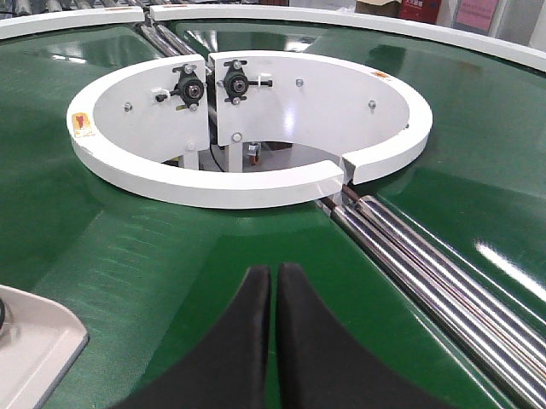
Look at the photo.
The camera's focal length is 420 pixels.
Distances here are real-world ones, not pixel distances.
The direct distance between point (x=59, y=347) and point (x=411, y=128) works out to 582 millimetres.
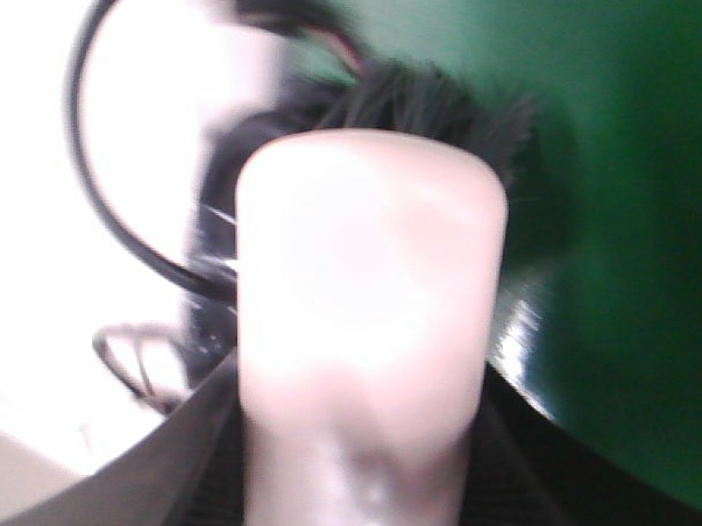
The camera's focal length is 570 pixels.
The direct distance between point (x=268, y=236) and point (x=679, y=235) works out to 112 millimetres.
